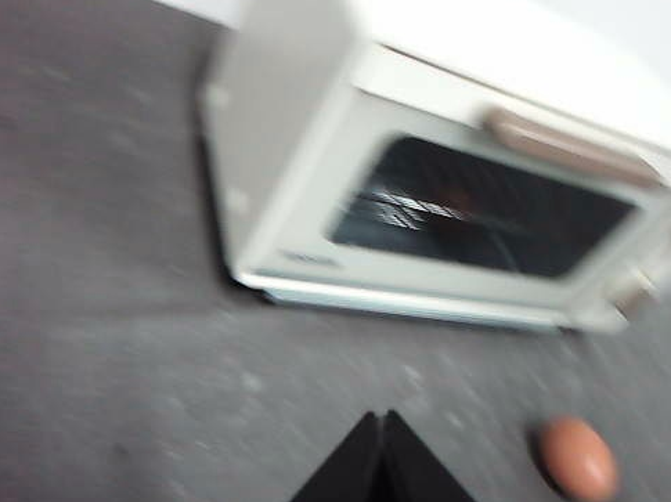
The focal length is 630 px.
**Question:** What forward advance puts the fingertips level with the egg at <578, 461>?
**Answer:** around 25.0 cm

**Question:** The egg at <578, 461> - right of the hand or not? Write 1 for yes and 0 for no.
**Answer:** 1

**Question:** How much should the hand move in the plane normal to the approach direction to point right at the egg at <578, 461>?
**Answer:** right: 13.1 cm, down: 19.4 cm

